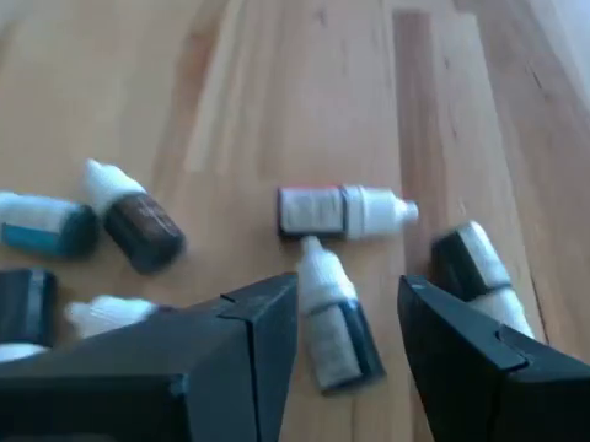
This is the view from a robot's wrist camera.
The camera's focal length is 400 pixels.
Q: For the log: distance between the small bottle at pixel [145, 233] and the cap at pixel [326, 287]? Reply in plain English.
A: The distance from the small bottle at pixel [145, 233] to the cap at pixel [326, 287] is 61 mm.
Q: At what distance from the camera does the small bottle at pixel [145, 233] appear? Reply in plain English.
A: From where the picture was taken, the small bottle at pixel [145, 233] is about 129 mm away.
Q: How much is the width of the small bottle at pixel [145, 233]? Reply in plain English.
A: The small bottle at pixel [145, 233] measures 18 mm across.
